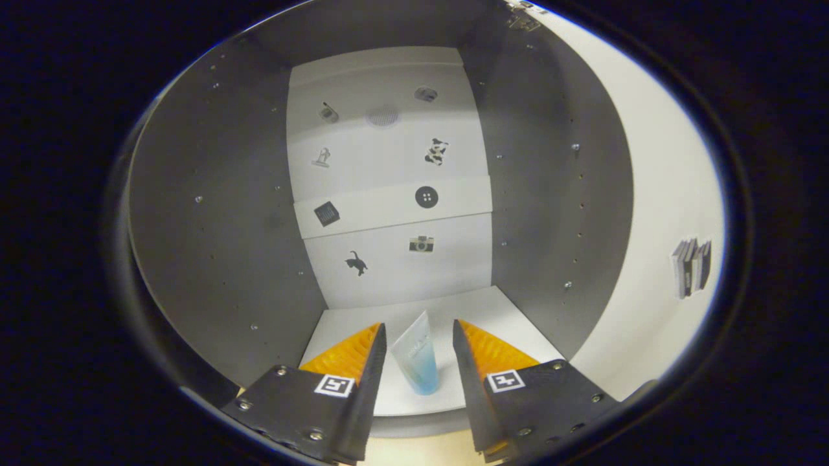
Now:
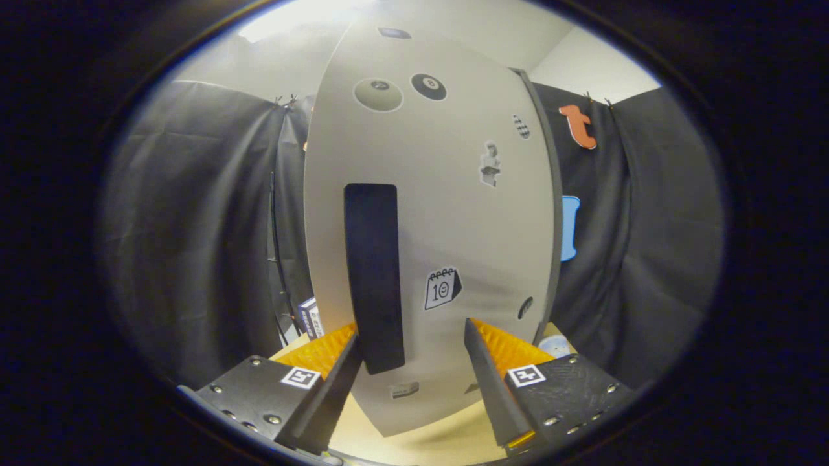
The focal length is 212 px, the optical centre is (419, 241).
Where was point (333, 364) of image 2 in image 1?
on the gripper
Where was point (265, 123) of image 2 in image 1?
out of view
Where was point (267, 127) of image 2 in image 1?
out of view
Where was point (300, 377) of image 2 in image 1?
on the gripper
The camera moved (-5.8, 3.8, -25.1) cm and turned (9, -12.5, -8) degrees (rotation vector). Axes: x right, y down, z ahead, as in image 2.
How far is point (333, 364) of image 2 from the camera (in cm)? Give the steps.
Same point in image 1: it moves with the camera, so can't triangulate
Depth ≈ 8.8 cm
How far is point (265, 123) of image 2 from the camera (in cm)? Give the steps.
Same point in image 1: out of view, so can't triangulate
Depth ≈ 66.0 cm
